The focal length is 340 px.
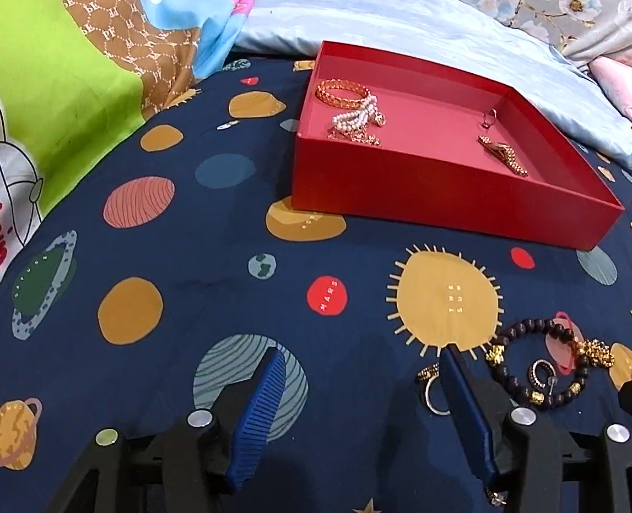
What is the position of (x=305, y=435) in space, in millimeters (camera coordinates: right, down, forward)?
(-6, 69, 119)

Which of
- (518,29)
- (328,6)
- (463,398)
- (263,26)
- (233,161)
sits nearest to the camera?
(463,398)

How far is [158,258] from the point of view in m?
0.166

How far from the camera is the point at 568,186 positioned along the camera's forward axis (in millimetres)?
239

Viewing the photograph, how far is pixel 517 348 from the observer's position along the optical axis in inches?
6.04

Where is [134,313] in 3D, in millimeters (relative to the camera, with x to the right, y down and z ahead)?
(-87, 26, 143)

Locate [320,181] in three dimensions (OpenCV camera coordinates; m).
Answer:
(0.002, -0.041, 0.182)

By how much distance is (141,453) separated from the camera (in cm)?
7.0

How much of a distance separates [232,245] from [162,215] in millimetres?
52

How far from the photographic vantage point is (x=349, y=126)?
0.256m

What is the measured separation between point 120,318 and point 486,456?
0.509 ft

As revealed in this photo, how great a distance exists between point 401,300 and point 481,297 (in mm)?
48

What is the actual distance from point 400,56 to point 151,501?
0.421 m

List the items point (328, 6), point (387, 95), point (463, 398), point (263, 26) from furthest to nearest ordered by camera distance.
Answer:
point (328, 6) > point (263, 26) > point (387, 95) > point (463, 398)

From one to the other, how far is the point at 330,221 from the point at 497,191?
0.101m

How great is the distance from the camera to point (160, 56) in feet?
0.919

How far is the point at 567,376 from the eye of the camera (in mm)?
143

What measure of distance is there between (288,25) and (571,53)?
112.9 cm

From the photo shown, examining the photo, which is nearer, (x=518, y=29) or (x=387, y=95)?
(x=387, y=95)

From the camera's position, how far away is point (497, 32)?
2.616ft

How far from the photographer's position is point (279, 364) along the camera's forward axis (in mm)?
118

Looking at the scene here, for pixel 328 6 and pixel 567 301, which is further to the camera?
pixel 328 6

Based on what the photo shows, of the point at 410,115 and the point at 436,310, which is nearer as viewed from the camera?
the point at 436,310
